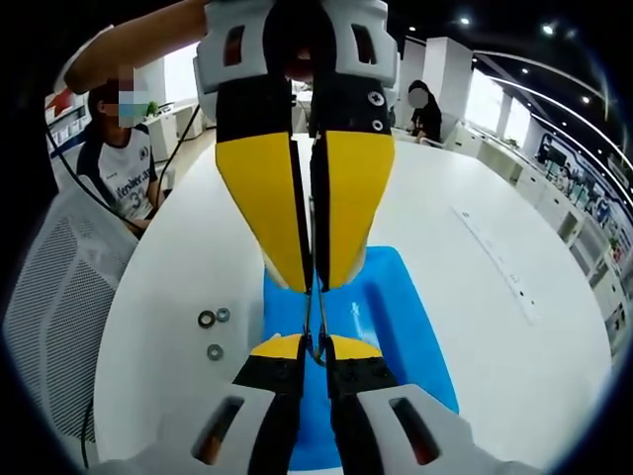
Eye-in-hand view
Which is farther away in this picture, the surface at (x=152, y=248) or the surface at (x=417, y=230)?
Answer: the surface at (x=417, y=230)
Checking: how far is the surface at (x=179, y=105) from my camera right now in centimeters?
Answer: 293.7 centimeters
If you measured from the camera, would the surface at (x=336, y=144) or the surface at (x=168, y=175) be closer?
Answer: the surface at (x=336, y=144)
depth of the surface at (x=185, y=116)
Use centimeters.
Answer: 276.0 centimeters
